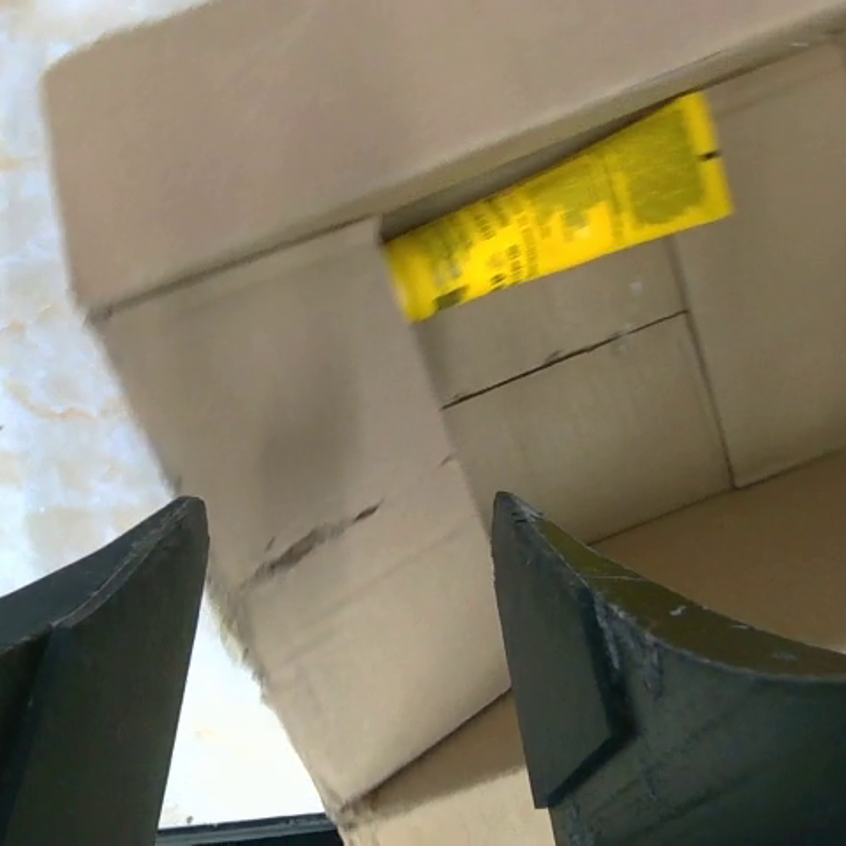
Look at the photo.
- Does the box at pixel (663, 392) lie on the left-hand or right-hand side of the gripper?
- right
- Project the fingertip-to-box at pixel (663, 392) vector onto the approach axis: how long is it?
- about 11.6 centimetres
